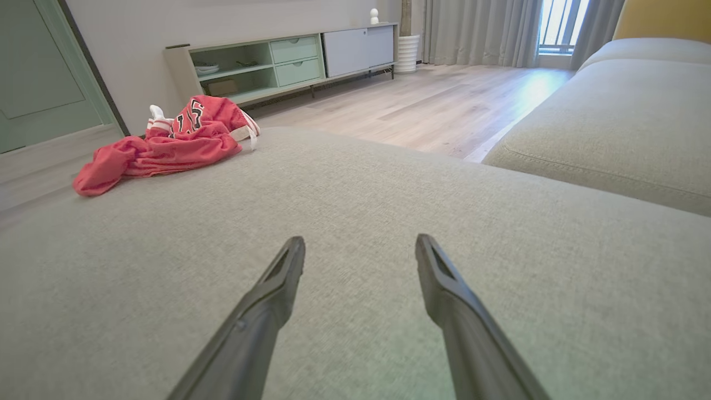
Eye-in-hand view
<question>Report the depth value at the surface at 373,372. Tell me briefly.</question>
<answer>About 0.13 metres.</answer>
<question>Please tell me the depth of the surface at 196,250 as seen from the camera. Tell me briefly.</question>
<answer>Approximately 0.23 metres.</answer>
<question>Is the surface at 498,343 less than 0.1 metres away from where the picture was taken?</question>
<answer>Yes</answer>
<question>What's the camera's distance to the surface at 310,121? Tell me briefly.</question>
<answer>Approximately 1.87 metres.</answer>
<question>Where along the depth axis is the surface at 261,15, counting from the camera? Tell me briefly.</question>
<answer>Roughly 2.08 metres from the viewpoint.</answer>
